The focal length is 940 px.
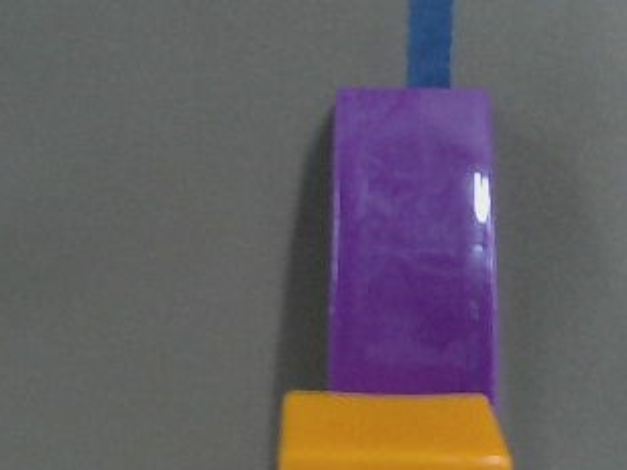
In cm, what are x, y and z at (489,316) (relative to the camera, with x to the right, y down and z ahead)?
(3.2, 1.5, 17.1)

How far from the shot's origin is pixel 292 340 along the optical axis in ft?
0.690

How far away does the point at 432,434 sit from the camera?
0.133 m

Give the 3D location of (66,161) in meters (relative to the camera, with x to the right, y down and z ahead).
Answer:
(-0.056, -0.017, 0.211)

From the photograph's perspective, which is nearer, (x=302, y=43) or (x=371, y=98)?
(x=371, y=98)

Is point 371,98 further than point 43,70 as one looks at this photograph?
No

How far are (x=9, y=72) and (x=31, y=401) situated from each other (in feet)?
0.244

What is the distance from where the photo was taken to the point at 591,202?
8.07 inches

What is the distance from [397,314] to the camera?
172 mm

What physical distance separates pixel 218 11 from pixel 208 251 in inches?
2.11

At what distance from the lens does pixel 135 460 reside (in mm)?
214

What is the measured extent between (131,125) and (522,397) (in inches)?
4.13

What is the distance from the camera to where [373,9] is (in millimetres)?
205

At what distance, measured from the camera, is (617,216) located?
0.205m

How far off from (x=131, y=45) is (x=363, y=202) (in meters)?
0.070

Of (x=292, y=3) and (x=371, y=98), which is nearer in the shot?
(x=371, y=98)

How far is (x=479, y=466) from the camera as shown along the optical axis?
127 millimetres

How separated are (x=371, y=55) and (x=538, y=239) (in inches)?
2.13

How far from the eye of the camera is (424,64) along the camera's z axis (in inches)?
8.06

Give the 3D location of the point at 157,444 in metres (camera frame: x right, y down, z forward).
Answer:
(-0.035, 0.046, 0.214)

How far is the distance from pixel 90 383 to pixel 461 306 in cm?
8.9
